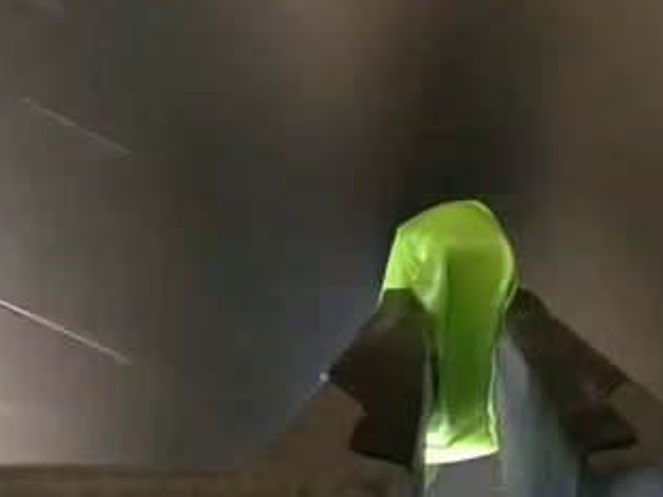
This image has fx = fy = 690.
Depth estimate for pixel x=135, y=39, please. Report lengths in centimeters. 13.0
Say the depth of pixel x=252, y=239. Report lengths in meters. 0.140
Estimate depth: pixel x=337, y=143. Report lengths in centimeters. 13.2
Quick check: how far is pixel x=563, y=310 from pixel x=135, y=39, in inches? 3.9
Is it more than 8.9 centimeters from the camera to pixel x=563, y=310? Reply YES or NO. YES
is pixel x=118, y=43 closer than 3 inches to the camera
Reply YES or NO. NO
